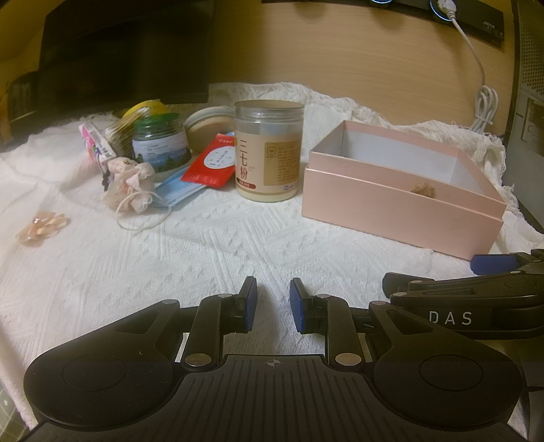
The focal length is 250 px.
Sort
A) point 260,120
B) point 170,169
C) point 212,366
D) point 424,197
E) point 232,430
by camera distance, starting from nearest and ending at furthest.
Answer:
point 232,430
point 212,366
point 424,197
point 260,120
point 170,169

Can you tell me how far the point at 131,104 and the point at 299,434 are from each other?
639 millimetres

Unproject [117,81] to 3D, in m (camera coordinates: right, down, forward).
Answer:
(-0.366, -0.352, 0.455)

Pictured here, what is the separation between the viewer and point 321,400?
4.8cm

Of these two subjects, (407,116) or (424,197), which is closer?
(424,197)

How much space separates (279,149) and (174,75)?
12.15 inches

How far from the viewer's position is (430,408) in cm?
3.9

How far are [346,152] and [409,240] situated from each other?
9.46 inches

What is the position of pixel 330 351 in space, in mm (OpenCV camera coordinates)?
(17, 34, 67)

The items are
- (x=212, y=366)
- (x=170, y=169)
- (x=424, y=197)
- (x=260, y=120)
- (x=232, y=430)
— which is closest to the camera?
(x=232, y=430)

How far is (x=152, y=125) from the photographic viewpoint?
34.8 cm

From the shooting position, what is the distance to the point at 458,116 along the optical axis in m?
0.395

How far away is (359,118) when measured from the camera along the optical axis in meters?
0.468

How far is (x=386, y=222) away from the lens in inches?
9.95

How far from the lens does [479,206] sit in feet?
0.607

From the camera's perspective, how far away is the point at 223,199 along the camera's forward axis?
33.9 cm

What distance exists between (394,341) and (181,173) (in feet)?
1.246

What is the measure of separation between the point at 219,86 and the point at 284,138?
0.343 m

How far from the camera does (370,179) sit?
23.9 cm

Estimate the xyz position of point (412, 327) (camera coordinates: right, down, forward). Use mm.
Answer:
(48, 33, 75)

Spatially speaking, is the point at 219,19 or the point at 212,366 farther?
the point at 219,19

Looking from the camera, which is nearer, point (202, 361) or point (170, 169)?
point (202, 361)

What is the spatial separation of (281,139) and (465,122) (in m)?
0.423
